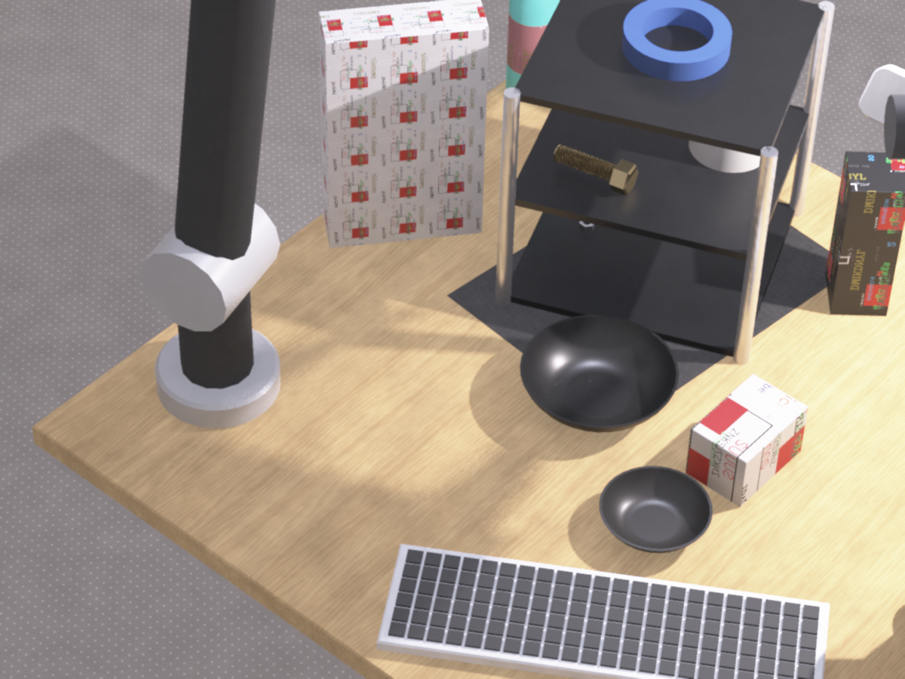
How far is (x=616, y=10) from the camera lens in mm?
2768

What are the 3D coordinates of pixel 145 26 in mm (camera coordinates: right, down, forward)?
(-532, -541, 4441)

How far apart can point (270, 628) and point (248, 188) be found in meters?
1.109

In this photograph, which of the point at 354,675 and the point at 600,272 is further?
the point at 354,675

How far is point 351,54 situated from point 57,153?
5.097 feet

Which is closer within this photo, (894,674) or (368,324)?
(894,674)

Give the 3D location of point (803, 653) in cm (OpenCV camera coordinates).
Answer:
(34.2, 30.6, 250.3)

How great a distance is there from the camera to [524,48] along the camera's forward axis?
3.069 metres

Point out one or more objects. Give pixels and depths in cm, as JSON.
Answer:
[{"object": "bowl", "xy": [655, 508], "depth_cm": 265.1}, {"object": "keyboard", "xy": [594, 622], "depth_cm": 252.6}]

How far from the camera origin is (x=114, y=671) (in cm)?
344.2

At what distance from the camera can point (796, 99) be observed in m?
4.330

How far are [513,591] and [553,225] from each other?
1.811 ft

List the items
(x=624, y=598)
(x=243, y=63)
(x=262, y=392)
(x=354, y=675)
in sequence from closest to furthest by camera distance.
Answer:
(x=243, y=63)
(x=624, y=598)
(x=262, y=392)
(x=354, y=675)

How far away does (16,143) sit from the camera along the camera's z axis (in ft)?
13.823

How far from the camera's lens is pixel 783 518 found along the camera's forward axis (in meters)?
2.650

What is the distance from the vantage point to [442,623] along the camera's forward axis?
252.2 centimetres

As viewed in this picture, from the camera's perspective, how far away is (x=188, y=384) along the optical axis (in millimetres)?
2724

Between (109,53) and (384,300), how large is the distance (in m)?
1.658
